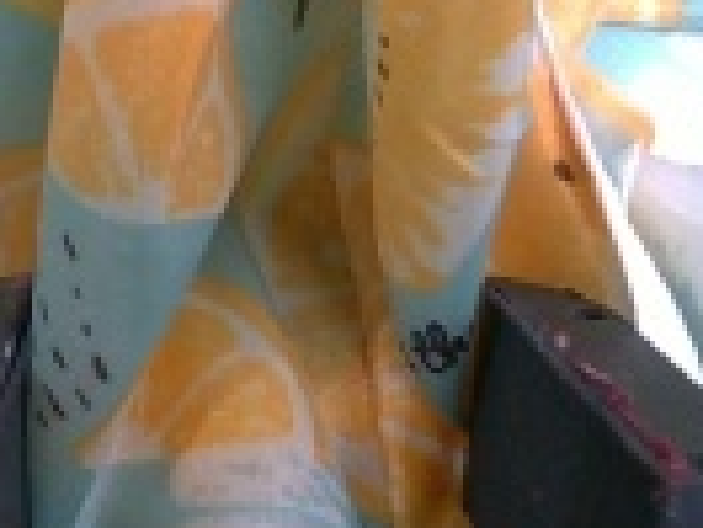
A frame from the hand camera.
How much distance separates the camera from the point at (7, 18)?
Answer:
Roughly 9.6 cm.
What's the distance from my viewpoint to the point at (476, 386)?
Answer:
Estimated at 9.9 cm.
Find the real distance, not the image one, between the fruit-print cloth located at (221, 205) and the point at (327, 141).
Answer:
Somewhere around 1.4 cm.
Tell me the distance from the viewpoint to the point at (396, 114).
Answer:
About 9.0 cm from the camera.
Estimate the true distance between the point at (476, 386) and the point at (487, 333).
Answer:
I get 0.5 cm.
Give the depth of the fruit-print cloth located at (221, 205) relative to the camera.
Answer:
It's roughly 8.7 cm from the lens.
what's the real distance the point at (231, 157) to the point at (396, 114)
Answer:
1.3 cm
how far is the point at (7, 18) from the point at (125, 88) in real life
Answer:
That's roughly 2.3 cm.
